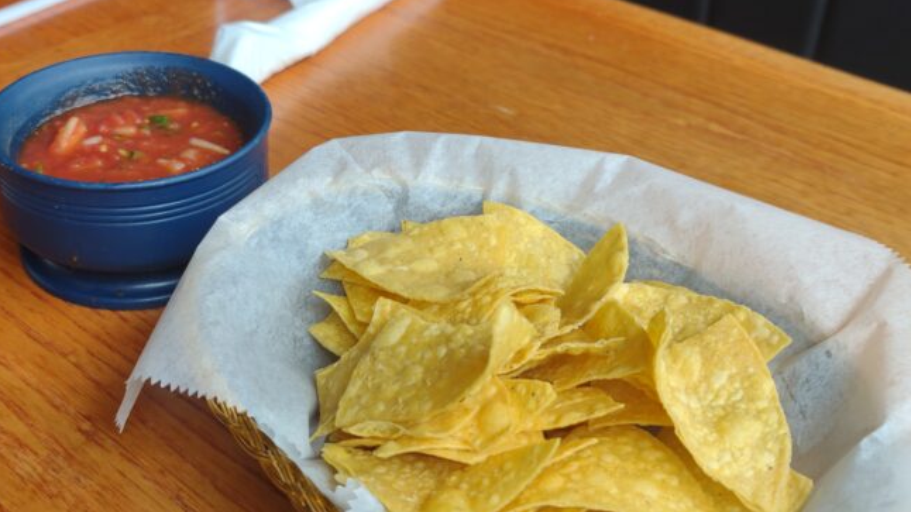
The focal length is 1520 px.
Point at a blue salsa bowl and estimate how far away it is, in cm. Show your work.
Pixel: (117, 215)
Opposite edges: (23, 246), (257, 85)
Span in pixels = √((257 - 23)² + (246 - 85)²) = 284 px
Real span ≈ 10.5 cm
Depth = focal length × real span / span in pixels = 1520 × 10.5 / 284 = 56.2 cm
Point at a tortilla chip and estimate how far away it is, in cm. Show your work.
Pixel: (464, 257)
Opposite edges: (334, 260), (577, 251)
Span in pixels = √((577 - 334)² + (260 - 251)²) = 243 px
Real span ≈ 8.5 cm
Depth = focal length × real span / span in pixels = 1520 × 8.5 / 243 = 53.2 cm
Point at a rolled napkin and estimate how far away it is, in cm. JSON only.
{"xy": [330, 6], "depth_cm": 75.7}
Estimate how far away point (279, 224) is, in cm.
54.3
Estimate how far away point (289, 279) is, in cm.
53.8
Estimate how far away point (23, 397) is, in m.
0.532
